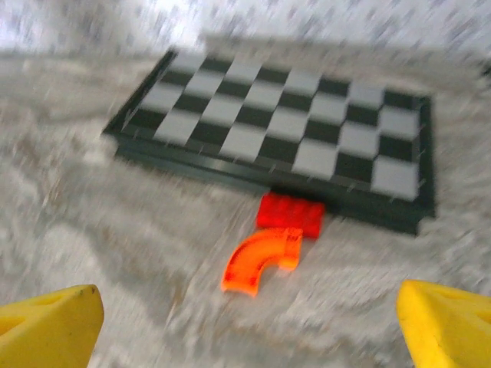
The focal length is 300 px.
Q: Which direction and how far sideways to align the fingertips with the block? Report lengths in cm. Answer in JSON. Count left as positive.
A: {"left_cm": -4.3}
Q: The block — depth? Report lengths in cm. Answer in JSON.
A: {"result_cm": 29.9}
